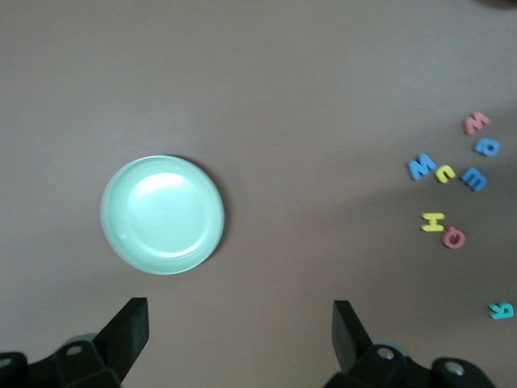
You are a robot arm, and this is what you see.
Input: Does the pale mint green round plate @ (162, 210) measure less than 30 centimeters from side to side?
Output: yes
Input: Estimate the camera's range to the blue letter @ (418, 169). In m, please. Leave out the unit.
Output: 0.502
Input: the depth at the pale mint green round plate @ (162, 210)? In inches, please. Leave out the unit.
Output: 20.9
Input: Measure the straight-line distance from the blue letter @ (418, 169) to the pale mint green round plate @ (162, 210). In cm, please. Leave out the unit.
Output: 42.7
